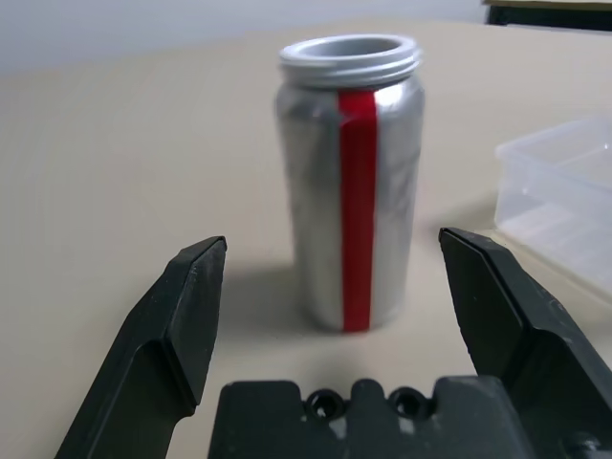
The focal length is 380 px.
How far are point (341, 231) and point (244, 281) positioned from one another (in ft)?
0.261

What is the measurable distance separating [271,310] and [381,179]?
3.43 inches

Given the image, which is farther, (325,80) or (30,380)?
(30,380)

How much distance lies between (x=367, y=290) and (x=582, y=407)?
3.53 inches

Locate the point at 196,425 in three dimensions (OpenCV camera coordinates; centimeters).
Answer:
(-4.0, 7.0, 13.5)

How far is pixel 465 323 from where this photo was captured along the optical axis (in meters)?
0.108

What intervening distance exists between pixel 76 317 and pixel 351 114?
0.163m

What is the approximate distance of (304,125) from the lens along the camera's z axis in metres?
0.120

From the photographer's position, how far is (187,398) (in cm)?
8.7

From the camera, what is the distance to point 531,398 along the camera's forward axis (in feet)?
0.264

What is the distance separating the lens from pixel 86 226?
0.252 metres

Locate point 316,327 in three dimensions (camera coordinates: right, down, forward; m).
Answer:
(0.004, 0.043, 0.170)

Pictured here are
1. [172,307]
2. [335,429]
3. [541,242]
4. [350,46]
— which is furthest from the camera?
[541,242]

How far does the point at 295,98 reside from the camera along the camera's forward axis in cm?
12.0

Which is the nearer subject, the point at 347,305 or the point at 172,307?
the point at 172,307

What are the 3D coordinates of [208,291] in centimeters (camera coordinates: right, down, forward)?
(-2.8, 1.7, 10.8)

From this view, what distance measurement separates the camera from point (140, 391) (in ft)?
0.243

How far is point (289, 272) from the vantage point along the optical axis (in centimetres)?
20.2

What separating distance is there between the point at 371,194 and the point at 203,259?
2.36 inches

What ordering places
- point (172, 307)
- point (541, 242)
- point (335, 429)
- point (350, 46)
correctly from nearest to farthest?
point (335, 429) < point (172, 307) < point (350, 46) < point (541, 242)

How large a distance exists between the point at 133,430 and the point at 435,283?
0.153 meters

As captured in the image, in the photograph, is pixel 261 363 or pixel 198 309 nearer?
pixel 198 309

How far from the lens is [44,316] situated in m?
0.184
